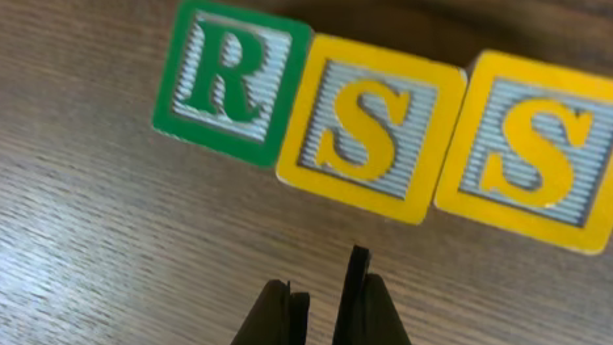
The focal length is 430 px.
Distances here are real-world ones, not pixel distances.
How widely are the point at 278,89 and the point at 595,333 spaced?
9.6 centimetres

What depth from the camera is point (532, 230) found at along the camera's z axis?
7.8 cm

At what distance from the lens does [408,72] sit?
79 mm

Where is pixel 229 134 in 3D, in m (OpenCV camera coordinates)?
(-0.016, -0.008, 0.089)

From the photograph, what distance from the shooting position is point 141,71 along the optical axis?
0.125 m

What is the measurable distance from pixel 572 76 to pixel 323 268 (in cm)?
7.5

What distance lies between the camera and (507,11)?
4.04 inches

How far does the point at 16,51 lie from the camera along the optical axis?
134mm

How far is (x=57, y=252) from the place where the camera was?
0.138 metres

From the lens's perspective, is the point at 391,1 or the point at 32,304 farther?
the point at 32,304

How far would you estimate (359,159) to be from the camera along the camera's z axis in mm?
84

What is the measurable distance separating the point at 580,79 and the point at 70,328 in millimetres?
157

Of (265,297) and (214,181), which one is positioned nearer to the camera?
(265,297)

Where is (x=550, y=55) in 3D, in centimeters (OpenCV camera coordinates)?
(5.9, -2.8, 10.2)

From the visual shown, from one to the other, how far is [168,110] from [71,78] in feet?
0.202

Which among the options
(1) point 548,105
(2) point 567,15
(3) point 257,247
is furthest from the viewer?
(3) point 257,247

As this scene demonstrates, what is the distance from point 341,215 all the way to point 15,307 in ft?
0.385

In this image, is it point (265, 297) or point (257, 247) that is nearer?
point (265, 297)

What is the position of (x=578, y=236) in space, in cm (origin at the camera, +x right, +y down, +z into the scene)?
(4.8, 1.1, 7.7)

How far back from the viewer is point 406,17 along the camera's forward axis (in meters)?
0.108

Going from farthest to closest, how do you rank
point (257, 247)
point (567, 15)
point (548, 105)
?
point (257, 247) → point (567, 15) → point (548, 105)

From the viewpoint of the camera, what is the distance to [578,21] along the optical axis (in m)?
0.100
